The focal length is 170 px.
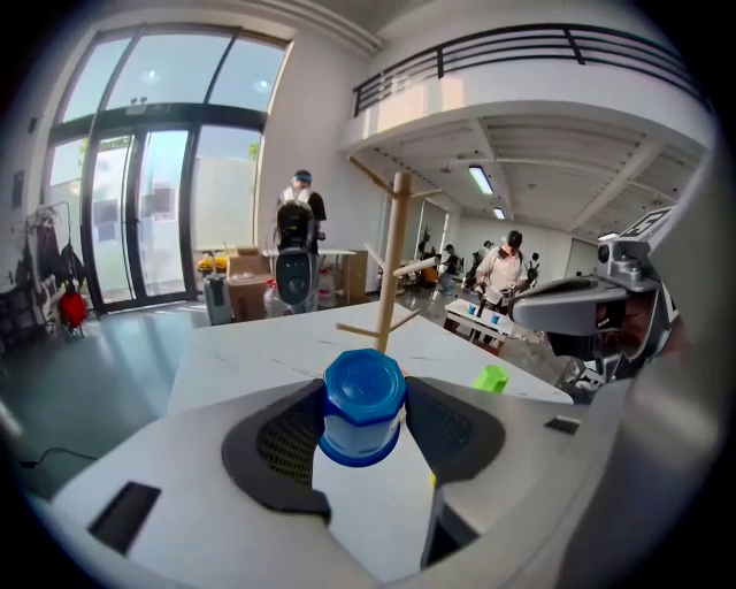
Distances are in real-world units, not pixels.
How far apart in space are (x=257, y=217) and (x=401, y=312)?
2.353m

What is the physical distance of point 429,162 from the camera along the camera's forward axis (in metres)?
2.835

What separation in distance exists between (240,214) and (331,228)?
1.412m

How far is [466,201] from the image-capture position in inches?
177.50

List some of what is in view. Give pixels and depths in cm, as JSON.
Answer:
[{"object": "green cup", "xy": [492, 377], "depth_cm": 22.7}, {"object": "wooden mug tree", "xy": [395, 265], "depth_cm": 21.4}, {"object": "upside-down blue cup", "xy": [362, 404], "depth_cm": 7.8}]

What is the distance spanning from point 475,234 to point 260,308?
19.283 ft

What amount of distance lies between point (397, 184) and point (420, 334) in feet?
1.395

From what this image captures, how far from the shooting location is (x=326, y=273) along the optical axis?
2.311m

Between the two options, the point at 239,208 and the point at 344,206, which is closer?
the point at 239,208

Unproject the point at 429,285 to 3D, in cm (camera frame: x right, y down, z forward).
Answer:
(185.3, -12.7, 469.7)

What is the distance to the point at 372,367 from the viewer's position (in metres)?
0.093

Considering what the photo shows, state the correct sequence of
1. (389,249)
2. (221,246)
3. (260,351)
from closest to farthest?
(389,249), (260,351), (221,246)

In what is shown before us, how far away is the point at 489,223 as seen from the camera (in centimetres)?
444.8

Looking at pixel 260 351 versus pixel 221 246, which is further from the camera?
pixel 221 246

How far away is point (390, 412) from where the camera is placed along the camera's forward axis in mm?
76

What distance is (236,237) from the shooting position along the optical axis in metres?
2.088

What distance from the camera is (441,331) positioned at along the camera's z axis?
1.710 ft

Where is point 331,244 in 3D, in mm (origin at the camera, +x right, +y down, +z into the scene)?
(-542, -783, 2872)
